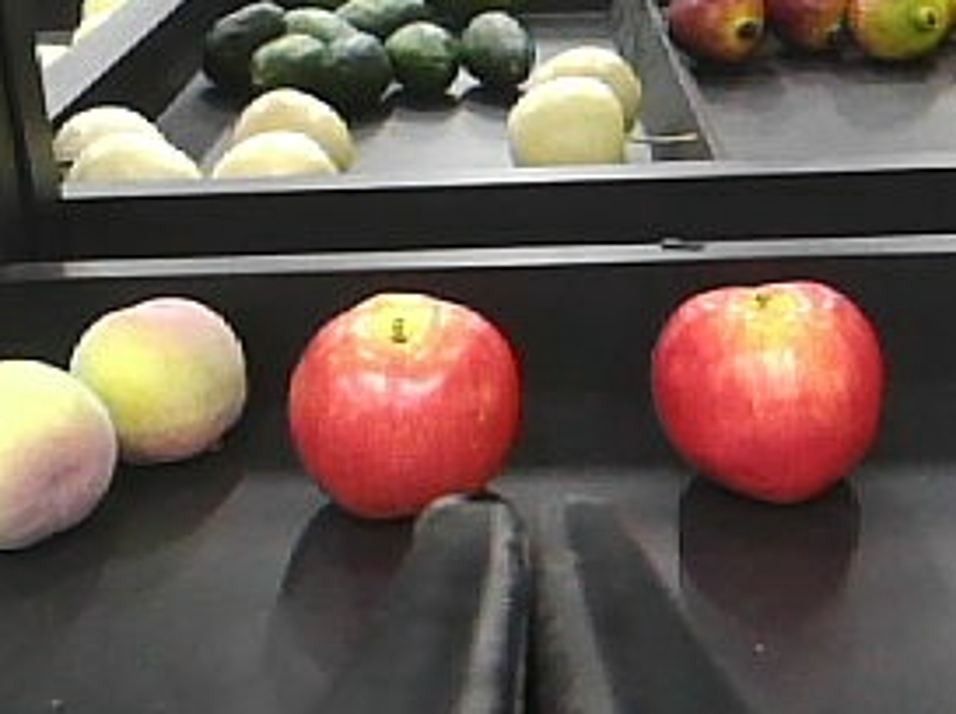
If you guide a person facing the camera toward the dark red apple by clock directions, with 12 straight ahead, is it closer to 3 o'clock or 9 o'clock?
9 o'clock
If this photo were mirrored left to right, would the dark red apple end up on the left half?
yes
